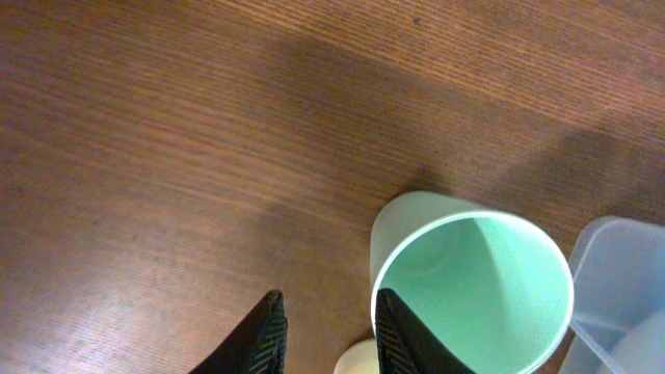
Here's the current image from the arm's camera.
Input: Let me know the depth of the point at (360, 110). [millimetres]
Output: 197 millimetres
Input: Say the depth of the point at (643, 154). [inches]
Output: 8.0 inches
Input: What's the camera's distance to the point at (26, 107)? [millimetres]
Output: 193 millimetres
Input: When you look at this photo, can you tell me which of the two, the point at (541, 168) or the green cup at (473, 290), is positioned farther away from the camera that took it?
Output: The point at (541, 168)
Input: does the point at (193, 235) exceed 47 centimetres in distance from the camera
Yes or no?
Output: No
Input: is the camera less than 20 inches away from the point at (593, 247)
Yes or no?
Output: Yes
